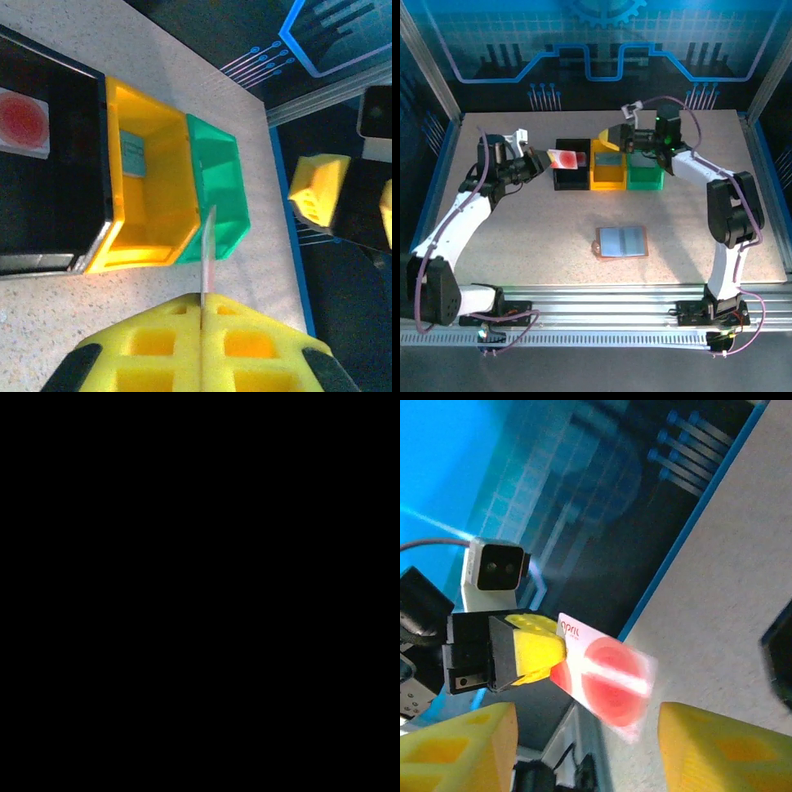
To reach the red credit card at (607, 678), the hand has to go right.
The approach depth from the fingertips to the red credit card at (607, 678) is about 8.6 centimetres.
